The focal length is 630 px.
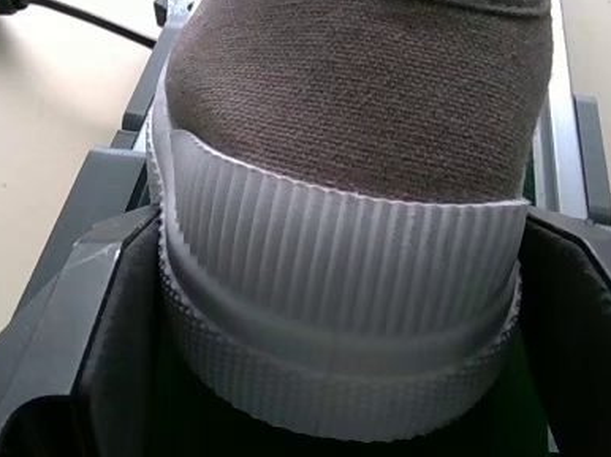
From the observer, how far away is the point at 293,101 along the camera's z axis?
7.7cm

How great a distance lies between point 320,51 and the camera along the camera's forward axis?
77 millimetres

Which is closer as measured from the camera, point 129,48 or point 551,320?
point 551,320

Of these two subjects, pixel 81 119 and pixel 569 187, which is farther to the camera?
pixel 81 119

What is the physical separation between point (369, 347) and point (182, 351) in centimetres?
2.7

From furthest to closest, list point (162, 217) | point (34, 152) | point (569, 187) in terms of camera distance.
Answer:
point (34, 152) → point (569, 187) → point (162, 217)

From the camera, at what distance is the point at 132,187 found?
0.127 meters

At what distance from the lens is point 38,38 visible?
25.0cm

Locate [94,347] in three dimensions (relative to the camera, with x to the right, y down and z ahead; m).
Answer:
(-0.022, 0.012, 0.064)

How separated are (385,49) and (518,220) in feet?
0.091

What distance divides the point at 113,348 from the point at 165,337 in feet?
0.095

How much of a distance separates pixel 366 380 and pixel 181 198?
33 millimetres

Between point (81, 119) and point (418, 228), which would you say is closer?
point (418, 228)

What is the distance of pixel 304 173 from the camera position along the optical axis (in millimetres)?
76

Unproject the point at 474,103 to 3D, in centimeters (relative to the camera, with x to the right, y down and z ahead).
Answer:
(2.1, -1.6, 7.8)

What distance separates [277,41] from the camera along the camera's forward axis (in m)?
0.079

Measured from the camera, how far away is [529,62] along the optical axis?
0.083 metres

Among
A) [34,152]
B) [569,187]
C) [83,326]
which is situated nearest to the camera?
[83,326]

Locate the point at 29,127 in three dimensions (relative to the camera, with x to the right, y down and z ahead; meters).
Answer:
(-0.101, -0.037, 0.223)

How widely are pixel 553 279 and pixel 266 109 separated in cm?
4.4

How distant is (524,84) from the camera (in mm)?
82

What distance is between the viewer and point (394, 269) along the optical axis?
7.2 cm
